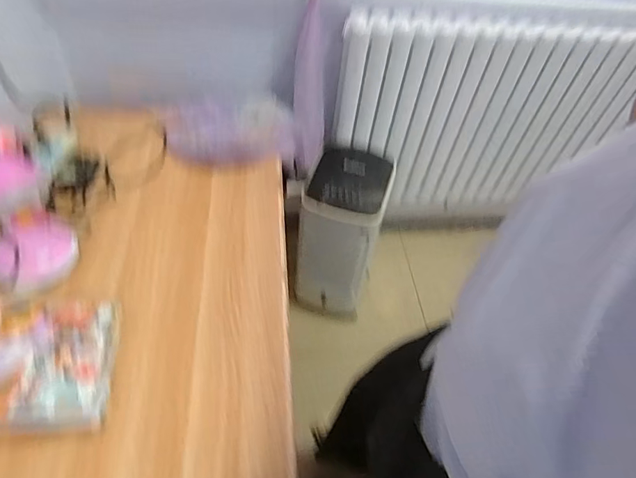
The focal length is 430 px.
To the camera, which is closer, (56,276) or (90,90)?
(56,276)

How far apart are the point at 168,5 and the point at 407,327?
4.308 ft

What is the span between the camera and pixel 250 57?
1398mm

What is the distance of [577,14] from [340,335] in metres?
1.26

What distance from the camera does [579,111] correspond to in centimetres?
142.0

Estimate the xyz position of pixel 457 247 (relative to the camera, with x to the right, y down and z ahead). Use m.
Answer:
(0.579, 0.033, 1.768)

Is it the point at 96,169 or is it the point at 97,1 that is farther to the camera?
the point at 97,1

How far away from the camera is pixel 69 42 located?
1157mm

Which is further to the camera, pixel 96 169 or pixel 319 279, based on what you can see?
pixel 319 279

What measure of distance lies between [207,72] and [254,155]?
0.45 metres

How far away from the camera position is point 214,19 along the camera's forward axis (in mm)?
1253

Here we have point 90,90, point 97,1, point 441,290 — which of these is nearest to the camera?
point 97,1

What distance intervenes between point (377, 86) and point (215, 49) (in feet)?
1.72

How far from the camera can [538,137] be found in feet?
4.88

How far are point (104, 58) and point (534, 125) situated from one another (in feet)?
4.54

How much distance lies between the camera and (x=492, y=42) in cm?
122.7

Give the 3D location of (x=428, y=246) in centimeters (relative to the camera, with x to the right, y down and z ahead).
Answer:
(46.2, 3.0, 177.6)

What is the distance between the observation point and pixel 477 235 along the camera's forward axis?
1822mm

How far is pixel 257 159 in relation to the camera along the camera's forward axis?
113.4 cm

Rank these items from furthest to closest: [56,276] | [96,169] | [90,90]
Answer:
[90,90]
[96,169]
[56,276]

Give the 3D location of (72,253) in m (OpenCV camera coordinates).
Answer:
(-0.463, 0.028, 0.803)

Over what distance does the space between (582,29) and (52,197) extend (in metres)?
1.45

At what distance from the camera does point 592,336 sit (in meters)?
0.22
